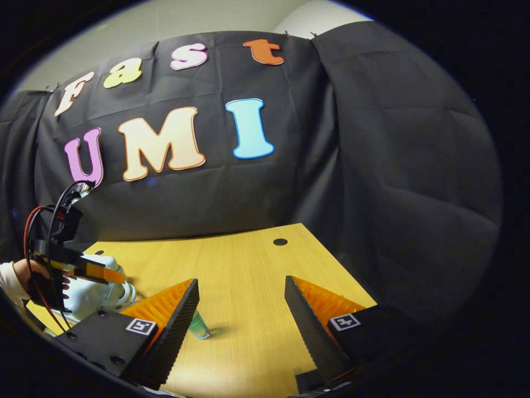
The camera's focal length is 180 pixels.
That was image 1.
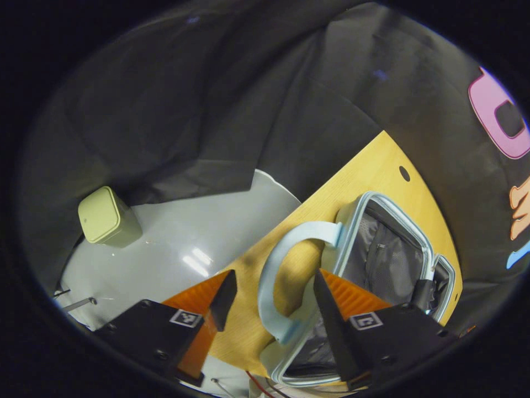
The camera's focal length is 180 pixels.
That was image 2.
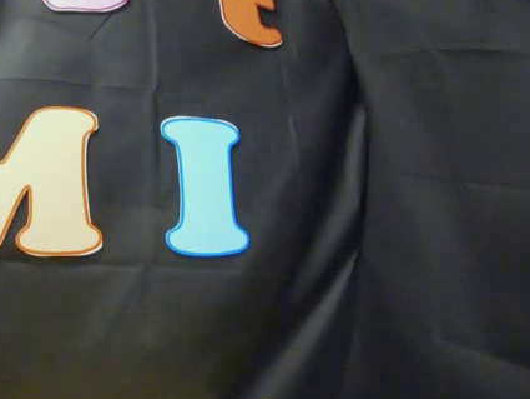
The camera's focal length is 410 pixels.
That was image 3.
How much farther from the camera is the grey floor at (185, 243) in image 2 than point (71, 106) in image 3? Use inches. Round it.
5 inches
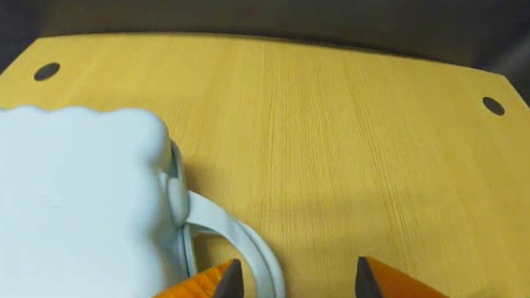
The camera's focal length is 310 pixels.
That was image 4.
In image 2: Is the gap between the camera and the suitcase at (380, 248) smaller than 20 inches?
yep
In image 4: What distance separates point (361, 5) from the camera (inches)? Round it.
around 17 inches
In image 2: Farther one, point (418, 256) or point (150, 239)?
point (150, 239)
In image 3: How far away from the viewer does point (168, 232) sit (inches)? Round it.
around 29 inches
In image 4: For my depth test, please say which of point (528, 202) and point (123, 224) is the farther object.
point (528, 202)
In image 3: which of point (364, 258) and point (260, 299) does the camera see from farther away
point (364, 258)
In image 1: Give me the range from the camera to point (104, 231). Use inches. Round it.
around 24 inches
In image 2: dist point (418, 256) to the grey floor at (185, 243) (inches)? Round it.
around 37 inches
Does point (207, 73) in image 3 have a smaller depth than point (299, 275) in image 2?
nope
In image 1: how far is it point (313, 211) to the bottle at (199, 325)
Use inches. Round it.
around 29 inches
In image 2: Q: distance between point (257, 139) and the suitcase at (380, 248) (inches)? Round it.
around 27 inches
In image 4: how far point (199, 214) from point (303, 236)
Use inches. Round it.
around 5 inches
